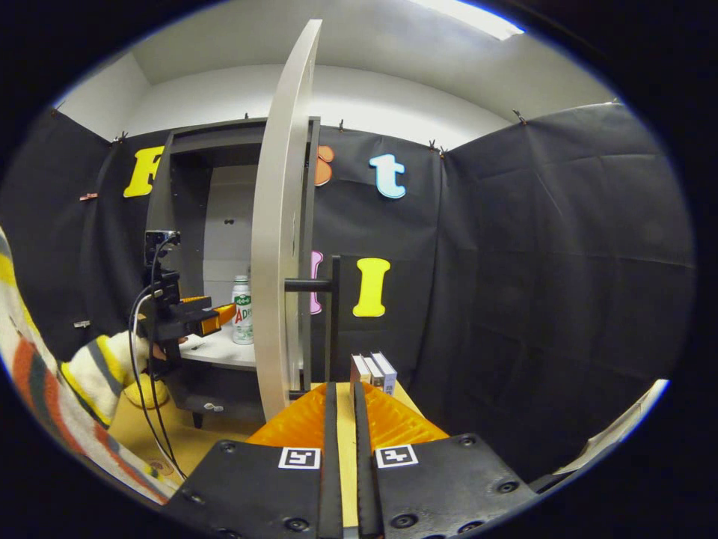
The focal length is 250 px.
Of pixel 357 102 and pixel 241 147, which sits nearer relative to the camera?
pixel 241 147

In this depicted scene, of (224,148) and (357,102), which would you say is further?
(357,102)

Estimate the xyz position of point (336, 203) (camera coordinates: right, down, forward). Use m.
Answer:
(-0.101, -0.342, 1.064)

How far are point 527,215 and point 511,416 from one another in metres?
0.904

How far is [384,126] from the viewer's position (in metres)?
1.173

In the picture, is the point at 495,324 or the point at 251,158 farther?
the point at 495,324

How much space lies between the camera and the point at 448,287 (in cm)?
116.4

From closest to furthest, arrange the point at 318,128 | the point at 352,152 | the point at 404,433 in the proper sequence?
the point at 404,433, the point at 318,128, the point at 352,152

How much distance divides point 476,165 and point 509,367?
3.428 feet

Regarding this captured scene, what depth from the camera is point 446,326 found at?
1.147m

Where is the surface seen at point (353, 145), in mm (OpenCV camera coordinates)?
(-16, -721, 1084)

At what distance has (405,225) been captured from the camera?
46.12 inches

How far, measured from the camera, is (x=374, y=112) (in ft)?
3.802

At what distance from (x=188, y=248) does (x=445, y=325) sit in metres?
1.177

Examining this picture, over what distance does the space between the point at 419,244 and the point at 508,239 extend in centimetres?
46.6

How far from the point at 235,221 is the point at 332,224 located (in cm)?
47.2

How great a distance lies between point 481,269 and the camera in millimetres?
976

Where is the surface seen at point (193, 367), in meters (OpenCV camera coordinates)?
(-0.472, 0.322, 0.517)

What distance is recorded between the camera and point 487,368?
0.861 meters

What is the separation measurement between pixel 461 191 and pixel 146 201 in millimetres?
1552

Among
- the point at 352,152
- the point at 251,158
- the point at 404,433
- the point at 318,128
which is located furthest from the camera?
the point at 352,152

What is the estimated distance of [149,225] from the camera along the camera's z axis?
38.9cm

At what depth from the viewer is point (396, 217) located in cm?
115.5
